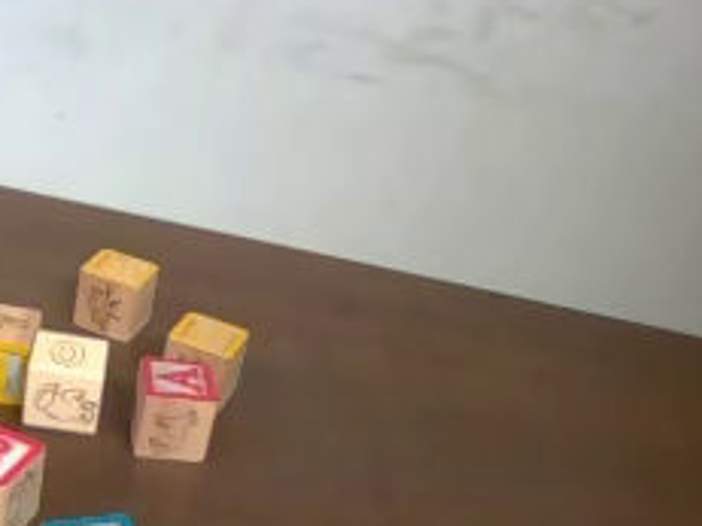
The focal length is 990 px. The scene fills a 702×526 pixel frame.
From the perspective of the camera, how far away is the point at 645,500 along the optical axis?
0.47 m

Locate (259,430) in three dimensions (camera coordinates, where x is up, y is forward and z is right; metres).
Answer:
(-0.076, 0.438, -0.042)

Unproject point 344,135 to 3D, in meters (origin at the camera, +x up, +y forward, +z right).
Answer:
(0.075, 0.605, -0.005)

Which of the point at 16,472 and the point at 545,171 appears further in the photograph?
the point at 545,171

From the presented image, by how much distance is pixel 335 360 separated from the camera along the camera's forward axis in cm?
51.7

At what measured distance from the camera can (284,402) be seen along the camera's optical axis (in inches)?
18.33

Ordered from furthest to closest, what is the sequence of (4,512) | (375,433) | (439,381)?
1. (439,381)
2. (375,433)
3. (4,512)

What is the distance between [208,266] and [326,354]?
4.01 inches

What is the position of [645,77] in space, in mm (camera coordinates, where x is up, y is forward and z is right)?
(106, 601, 169)

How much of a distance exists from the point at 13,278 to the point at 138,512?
188 mm

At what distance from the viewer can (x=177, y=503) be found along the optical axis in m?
0.38

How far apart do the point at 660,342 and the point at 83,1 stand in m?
0.41

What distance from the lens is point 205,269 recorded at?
0.57 m

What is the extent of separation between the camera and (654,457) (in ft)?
1.69

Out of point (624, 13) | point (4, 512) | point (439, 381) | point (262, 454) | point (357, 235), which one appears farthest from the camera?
point (357, 235)

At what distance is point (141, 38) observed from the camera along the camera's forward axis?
573 millimetres

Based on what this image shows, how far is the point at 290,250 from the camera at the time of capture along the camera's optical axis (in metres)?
0.62

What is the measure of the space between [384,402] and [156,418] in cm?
13.8

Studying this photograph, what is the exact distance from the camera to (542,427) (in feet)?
1.68

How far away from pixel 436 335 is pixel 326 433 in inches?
5.51

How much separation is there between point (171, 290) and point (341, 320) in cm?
9.7

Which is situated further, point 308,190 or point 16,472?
point 308,190

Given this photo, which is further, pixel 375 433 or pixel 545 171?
pixel 545 171
